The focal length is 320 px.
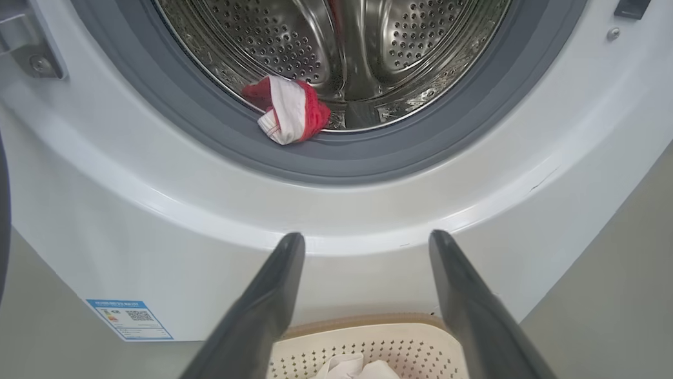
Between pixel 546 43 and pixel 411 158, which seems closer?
pixel 546 43

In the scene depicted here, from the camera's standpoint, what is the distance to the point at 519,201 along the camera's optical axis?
11.37 inches

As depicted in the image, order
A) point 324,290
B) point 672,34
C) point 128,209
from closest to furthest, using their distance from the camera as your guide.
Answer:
point 672,34 → point 128,209 → point 324,290

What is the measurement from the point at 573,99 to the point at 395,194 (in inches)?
6.66

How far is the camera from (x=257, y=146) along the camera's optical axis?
0.902 ft

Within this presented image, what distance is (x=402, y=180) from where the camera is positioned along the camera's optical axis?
0.299 metres

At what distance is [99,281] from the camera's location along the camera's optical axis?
0.369 meters

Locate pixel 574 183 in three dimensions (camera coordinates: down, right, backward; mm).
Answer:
(-6, 219, -273)

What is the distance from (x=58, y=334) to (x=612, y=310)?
0.908 meters

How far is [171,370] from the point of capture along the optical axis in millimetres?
457

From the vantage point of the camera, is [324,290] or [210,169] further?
[324,290]

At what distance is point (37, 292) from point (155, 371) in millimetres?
272

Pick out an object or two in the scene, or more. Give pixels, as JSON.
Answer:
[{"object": "steel drum", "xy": [366, 28]}]

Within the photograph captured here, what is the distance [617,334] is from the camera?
1.553 feet

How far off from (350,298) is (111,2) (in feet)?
1.189

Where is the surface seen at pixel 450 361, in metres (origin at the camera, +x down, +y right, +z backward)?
(0.205, 0.135, -0.366)

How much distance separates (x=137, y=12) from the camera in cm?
21.7

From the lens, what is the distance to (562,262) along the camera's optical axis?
0.364 metres
